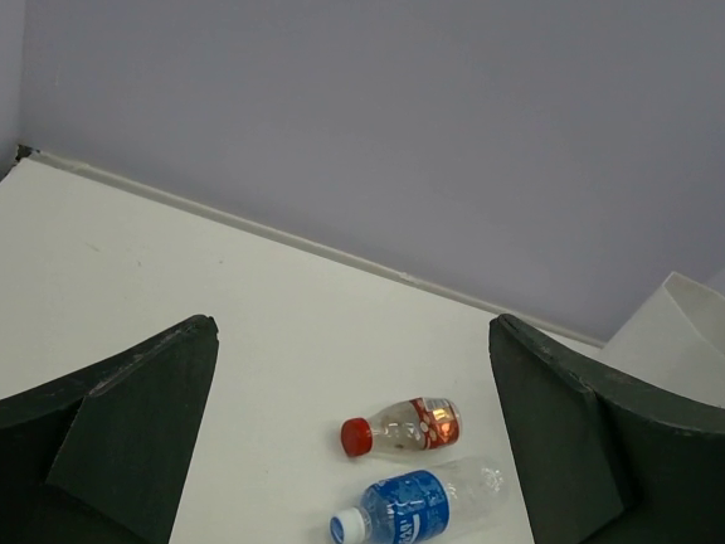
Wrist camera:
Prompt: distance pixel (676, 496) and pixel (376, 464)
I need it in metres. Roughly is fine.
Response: 0.53 meters.

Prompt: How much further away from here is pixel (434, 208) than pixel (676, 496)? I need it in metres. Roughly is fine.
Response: 0.74 meters.

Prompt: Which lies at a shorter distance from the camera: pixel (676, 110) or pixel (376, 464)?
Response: Pixel (376, 464).

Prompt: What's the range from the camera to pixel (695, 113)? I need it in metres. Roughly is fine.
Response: 0.72 meters.

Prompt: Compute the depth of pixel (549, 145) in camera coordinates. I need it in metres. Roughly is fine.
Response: 0.74 meters.

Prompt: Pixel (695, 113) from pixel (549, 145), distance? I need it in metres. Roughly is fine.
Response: 0.22 meters.

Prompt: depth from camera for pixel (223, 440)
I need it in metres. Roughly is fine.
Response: 0.49 meters.

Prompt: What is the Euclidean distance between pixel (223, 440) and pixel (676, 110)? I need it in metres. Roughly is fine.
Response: 0.77 meters.

